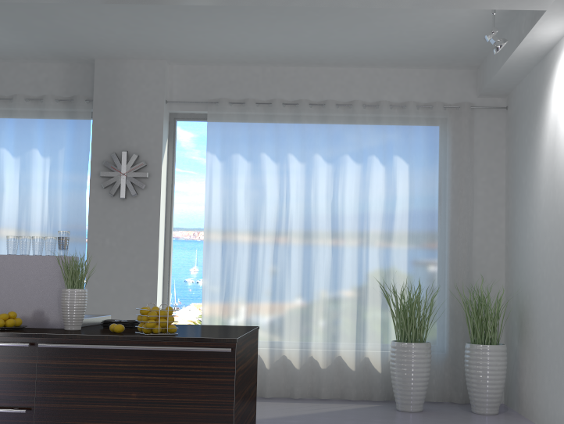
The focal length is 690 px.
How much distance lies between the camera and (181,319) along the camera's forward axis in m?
7.40

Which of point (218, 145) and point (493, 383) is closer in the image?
point (493, 383)

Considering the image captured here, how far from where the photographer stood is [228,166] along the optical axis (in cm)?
735

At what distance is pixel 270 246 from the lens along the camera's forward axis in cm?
719

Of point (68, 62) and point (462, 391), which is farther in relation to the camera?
point (68, 62)

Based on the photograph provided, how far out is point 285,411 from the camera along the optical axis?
6.30 metres

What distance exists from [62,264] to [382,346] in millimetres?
3719

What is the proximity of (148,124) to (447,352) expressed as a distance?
3.92 meters

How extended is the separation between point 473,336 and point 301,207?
2.17 m

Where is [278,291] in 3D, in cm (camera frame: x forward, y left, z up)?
(717, 4, -82)

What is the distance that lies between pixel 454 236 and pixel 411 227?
18.2 inches

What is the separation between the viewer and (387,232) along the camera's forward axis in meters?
7.16

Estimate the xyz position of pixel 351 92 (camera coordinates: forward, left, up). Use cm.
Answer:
(743, -74, 127)

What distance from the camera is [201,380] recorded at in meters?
3.74

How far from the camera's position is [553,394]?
547 centimetres

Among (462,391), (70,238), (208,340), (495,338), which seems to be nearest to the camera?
(208,340)

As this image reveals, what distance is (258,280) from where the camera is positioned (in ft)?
23.7

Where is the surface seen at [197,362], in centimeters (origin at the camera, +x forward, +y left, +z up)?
(375, 46, -82)

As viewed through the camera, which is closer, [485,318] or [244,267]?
[485,318]

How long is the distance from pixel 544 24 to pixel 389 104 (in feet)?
7.18

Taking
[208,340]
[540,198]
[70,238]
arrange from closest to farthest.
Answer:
[208,340], [540,198], [70,238]

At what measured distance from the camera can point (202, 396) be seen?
12.2 feet

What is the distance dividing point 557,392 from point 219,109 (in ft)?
14.1
